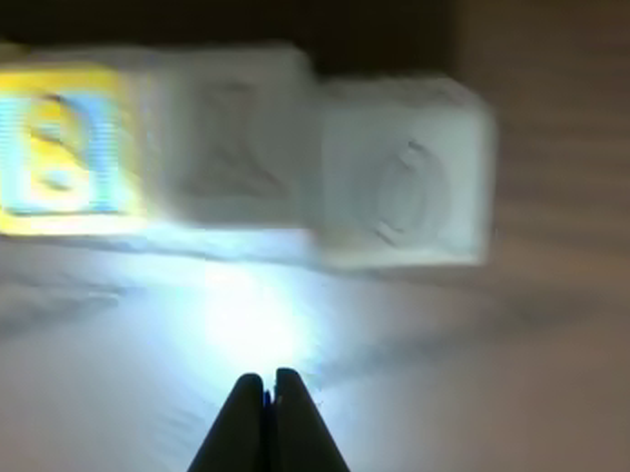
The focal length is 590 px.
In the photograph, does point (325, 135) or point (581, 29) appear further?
point (581, 29)

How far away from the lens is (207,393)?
15.7cm

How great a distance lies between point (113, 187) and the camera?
101 mm

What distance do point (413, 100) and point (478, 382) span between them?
0.283 ft

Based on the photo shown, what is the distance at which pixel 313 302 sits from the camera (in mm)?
147

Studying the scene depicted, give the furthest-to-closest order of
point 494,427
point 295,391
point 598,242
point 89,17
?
1. point 494,427
2. point 598,242
3. point 89,17
4. point 295,391

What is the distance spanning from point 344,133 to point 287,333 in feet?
0.219

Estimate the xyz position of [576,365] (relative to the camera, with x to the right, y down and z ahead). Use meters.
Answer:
(0.066, 0.033, 0.157)

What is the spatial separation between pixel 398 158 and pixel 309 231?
0.020m

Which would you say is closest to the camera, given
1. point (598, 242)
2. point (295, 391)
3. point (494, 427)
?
point (295, 391)

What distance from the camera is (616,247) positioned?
0.144m

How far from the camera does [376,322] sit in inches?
5.89

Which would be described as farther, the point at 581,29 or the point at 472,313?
the point at 472,313

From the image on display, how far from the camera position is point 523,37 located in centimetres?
12.3

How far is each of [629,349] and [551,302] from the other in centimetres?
2.5

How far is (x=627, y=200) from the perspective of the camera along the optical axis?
0.139 m

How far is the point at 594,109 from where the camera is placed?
0.427 feet

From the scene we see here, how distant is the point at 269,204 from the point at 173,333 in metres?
0.061

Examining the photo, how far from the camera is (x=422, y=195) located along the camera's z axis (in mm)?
104

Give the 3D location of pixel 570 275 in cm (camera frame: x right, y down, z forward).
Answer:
(6.0, 0.9, 14.6)

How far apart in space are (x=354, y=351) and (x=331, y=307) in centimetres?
1.4

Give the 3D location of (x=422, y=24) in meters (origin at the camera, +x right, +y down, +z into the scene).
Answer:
(0.022, -0.043, 0.121)
